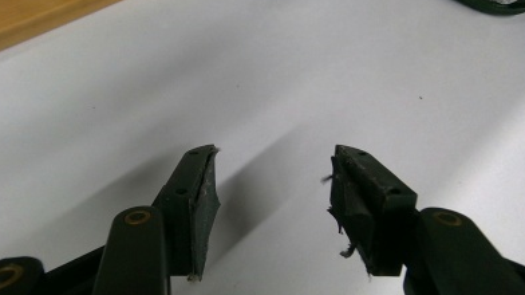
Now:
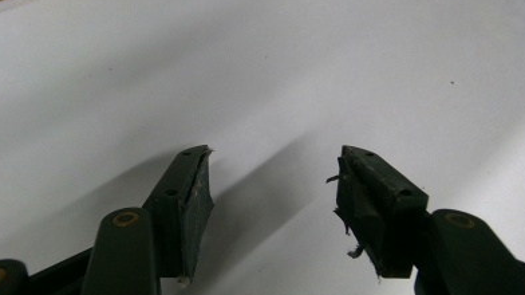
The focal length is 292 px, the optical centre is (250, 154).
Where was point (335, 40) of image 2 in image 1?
[303, 66]
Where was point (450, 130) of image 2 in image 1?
[419, 144]
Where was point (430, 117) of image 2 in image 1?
[398, 132]
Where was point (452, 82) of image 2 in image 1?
[419, 98]
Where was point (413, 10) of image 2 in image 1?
[379, 32]
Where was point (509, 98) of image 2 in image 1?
[477, 110]
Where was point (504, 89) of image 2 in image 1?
[472, 101]
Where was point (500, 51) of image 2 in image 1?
[467, 65]
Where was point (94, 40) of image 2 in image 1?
[79, 81]
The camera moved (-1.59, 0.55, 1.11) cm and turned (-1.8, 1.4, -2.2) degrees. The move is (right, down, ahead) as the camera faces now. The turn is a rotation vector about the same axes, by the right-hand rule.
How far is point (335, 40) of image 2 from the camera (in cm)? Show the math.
Match in image 1: (303, 66)
Lens distortion: small
Without the rotation = (303, 66) rotated by (1.8, -1.4, 2.2) degrees = (300, 58)
Disparity in x = 300 - 335 = -35 px
Pixels from centre = 300 - 250 = 50 px
Depth = (focal length · move right - pixels from centre · move ahead) / disparity = (292 · (-1.59) - 50 · 1.11) / (-35) = (-464.28 - 55.5) / (-35) = -519.78 / (-35) = 14.9 cm
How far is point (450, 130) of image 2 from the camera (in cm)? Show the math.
Match in image 1: (419, 144)
Lens distortion: small
Without the rotation = (419, 144) rotated by (1.8, -1.4, 2.2) degrees = (410, 141)
Disparity in x = 410 - 450 = -40 px
Pixels from centre = 410 - 250 = 160 px
Depth = (focal length · move right - pixels from centre · move ahead) / disparity = (292 · (-1.59) - 160 · 1.11) / (-40) = (-464.28 - 177.6) / (-40) = -641.88 / (-40) = 16.0 cm
